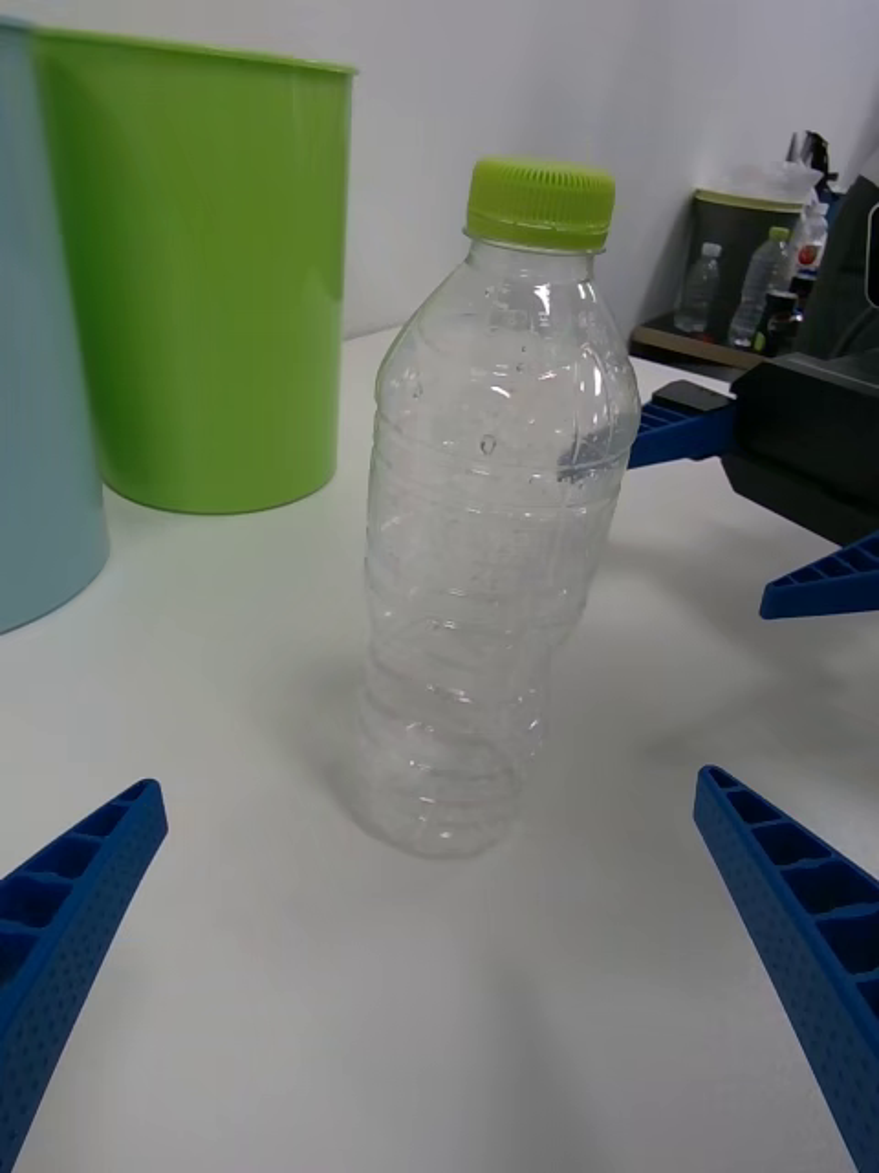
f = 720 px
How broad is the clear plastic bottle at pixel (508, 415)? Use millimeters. 61
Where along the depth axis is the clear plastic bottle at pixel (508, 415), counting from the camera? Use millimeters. 154
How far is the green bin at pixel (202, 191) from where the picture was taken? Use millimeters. 320
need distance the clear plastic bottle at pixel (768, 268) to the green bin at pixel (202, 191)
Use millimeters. 1292
